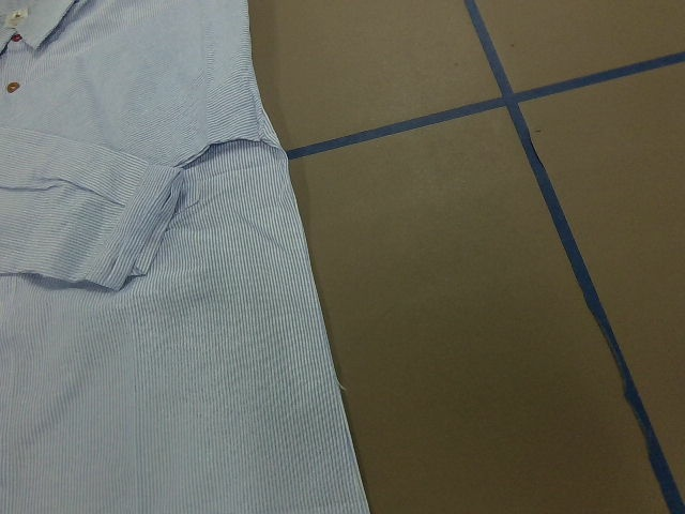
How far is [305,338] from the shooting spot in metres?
0.377

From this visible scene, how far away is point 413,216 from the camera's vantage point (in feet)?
1.327

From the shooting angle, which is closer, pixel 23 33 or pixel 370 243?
pixel 370 243

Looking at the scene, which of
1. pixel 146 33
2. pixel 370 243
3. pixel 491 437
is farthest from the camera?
pixel 146 33

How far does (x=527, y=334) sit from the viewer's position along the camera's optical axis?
359 mm

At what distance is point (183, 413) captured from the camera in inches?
14.49

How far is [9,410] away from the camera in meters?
0.384

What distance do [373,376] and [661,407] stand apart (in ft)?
0.638

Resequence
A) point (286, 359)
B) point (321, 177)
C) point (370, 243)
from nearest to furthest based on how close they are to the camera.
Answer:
1. point (286, 359)
2. point (370, 243)
3. point (321, 177)

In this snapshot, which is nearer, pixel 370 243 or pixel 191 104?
pixel 370 243

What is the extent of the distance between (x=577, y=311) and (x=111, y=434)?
355 millimetres

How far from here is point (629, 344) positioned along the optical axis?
34.7 cm

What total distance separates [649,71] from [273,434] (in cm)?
43.2

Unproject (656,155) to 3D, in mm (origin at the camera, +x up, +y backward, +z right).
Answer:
(80, -396, 251)

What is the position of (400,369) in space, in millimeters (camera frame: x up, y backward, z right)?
(-84, -361, 42)

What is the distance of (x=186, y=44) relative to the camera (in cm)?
50.6

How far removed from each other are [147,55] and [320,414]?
1.315 feet

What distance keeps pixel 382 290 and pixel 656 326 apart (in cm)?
19.6

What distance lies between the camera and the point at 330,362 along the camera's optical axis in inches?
14.50

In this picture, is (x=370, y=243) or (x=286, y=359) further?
(x=370, y=243)

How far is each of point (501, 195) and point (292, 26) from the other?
0.274 meters

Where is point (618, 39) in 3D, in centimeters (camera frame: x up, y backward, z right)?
(19.4, -44.2, 24.6)

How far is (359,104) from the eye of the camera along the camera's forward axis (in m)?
0.453
